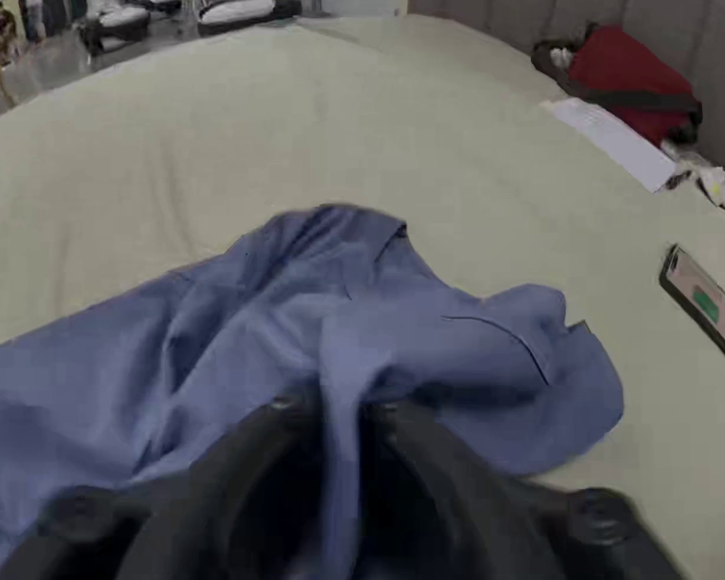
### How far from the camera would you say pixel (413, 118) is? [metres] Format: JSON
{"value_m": 0.335}

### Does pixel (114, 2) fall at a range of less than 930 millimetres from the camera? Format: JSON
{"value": false}

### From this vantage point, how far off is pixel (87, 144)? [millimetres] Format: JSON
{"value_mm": 283}

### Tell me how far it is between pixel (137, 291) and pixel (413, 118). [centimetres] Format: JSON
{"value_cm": 32.0}

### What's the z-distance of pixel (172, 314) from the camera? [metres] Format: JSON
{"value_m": 0.138}

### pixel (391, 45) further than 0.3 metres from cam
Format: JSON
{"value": true}

